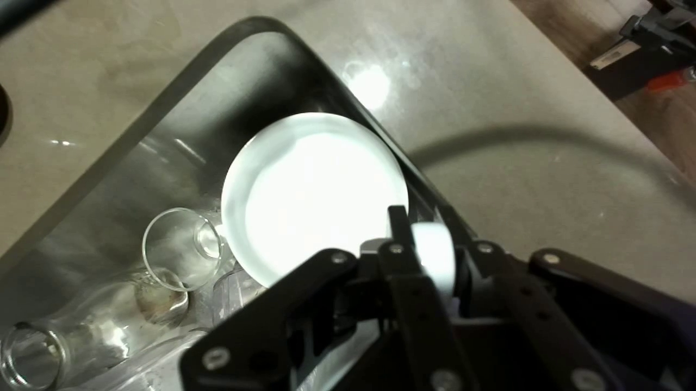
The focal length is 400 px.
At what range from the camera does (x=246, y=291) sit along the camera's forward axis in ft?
1.203

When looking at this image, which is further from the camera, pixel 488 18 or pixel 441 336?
pixel 488 18

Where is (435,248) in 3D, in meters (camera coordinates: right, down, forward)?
(0.029, 0.018, 0.138)

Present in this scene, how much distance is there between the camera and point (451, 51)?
0.701ft

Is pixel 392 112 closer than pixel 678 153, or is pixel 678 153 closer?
pixel 392 112

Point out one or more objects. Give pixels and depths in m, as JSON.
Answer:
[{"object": "white bowl", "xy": [315, 190], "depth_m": 0.368}, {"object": "pale handle", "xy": [436, 255], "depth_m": 0.136}]

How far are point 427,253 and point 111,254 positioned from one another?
1.159ft

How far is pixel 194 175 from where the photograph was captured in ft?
1.234

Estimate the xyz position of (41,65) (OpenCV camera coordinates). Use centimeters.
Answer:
(-19.9, -8.4, 25.7)

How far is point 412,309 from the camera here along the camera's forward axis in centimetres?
9.1

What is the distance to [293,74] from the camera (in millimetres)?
328

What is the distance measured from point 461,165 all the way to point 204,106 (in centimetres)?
20.4

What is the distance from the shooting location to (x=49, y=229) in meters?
0.268

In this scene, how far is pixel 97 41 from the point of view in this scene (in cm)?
25.1

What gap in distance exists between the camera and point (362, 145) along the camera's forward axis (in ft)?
1.164

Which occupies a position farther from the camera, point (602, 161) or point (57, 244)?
point (57, 244)

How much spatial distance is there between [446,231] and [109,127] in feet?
0.721

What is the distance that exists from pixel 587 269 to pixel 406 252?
0.052 metres
